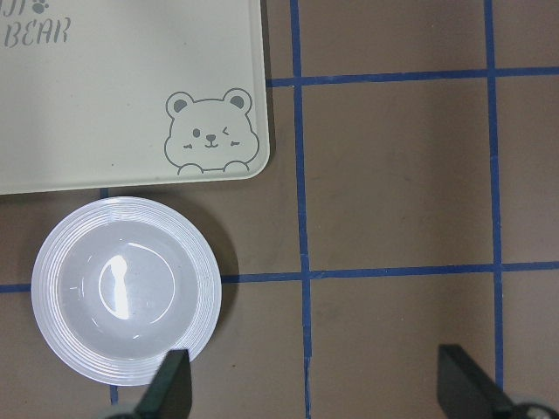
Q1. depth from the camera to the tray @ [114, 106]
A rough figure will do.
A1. The photo places the tray at a depth of 49 centimeters.

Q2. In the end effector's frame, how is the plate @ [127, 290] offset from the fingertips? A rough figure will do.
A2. Using the gripper's own axes, the move from the fingertips to the plate @ [127, 290] is 20 centimeters to the left, 7 centimeters down and 33 centimeters forward.

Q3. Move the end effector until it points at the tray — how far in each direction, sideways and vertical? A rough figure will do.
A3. For the TCP to aim directly at the tray, the required in-plane correction is 22 centimeters to the left and 15 centimeters up.

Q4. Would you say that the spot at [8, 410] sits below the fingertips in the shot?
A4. Yes.

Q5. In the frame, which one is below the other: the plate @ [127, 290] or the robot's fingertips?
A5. The robot's fingertips appear below the plate @ [127, 290] in the frame.

